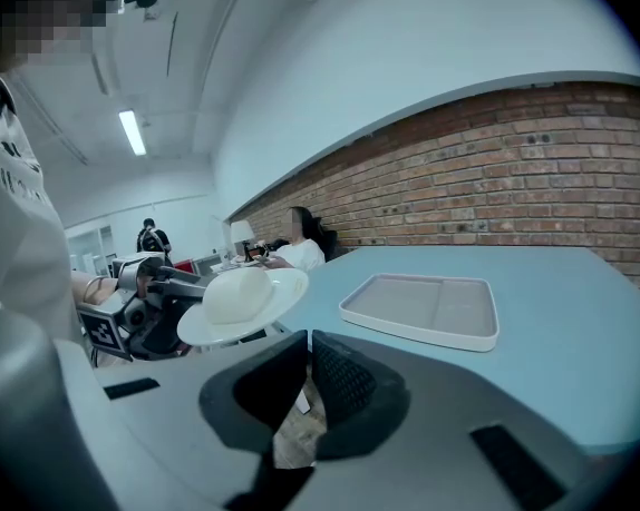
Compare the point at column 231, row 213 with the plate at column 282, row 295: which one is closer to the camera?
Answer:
plate at column 282, row 295
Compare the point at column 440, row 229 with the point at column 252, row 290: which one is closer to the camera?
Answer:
point at column 252, row 290
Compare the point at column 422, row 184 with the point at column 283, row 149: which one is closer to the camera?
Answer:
point at column 422, row 184
